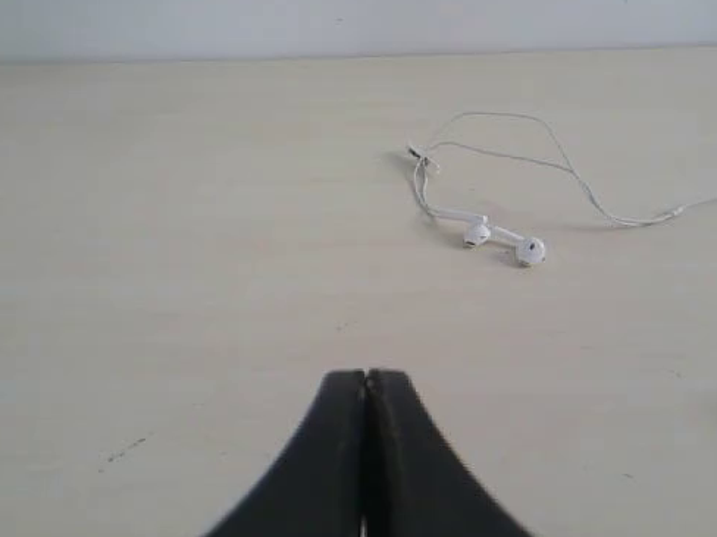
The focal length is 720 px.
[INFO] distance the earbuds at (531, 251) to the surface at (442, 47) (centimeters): 31.7
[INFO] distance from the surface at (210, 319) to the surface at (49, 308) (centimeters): 9.1
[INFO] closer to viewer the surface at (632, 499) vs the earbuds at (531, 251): surface at (632, 499)
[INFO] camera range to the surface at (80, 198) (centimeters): 49.3
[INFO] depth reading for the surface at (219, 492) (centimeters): 31.2
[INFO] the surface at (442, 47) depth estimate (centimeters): 67.2
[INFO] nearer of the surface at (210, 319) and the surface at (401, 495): surface at (401, 495)
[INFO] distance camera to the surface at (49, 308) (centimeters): 40.6
